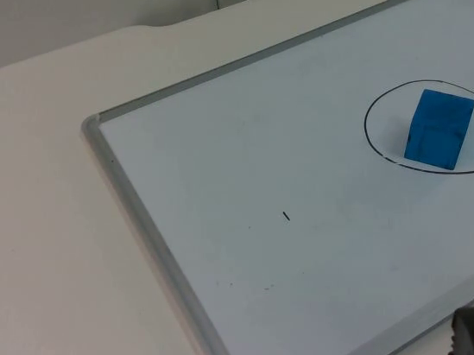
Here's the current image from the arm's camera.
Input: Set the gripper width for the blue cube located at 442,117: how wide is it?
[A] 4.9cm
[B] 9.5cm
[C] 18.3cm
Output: A
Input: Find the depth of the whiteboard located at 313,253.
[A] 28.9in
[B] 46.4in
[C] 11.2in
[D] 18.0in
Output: D
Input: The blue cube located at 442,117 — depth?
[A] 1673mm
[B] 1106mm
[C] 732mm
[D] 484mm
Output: D
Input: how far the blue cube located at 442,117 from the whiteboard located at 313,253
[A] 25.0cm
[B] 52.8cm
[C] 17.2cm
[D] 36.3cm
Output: C
